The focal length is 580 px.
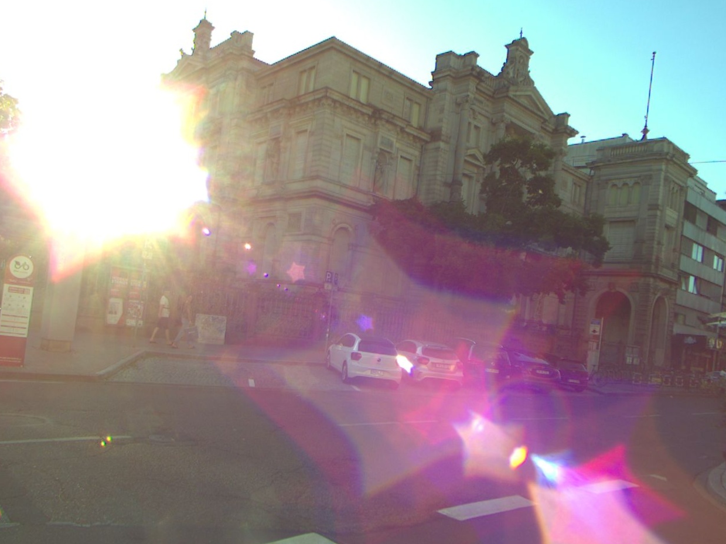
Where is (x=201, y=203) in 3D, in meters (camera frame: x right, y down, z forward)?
(-10.26, -4.17, 36.05)

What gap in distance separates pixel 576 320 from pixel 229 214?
3278 centimetres

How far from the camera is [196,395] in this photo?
10.6 m

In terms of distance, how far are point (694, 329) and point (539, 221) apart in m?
35.0

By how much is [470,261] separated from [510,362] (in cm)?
730

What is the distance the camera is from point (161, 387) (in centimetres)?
1132

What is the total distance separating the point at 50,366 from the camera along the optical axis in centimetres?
1100

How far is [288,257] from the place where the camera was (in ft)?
109

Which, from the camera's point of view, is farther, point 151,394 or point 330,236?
point 330,236

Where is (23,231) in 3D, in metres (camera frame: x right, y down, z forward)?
(-36.32, -4.32, 58.87)

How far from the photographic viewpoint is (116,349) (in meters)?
15.3

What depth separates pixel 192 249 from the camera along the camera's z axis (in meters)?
39.1

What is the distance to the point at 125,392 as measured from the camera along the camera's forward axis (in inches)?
390

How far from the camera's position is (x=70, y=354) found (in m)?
13.0

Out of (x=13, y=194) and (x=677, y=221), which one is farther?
(x=13, y=194)

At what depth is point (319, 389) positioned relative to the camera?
1494 centimetres

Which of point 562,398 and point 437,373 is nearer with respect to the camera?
point 437,373

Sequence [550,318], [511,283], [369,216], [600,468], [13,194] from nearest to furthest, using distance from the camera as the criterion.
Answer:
1. [600,468]
2. [511,283]
3. [369,216]
4. [550,318]
5. [13,194]

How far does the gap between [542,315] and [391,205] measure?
22.1 meters

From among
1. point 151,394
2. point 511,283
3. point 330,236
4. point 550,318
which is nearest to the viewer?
point 151,394

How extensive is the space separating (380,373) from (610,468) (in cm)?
835

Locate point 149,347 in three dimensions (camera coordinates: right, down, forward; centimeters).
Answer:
(-649, 218, 1686)

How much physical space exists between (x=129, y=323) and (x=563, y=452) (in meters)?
14.3
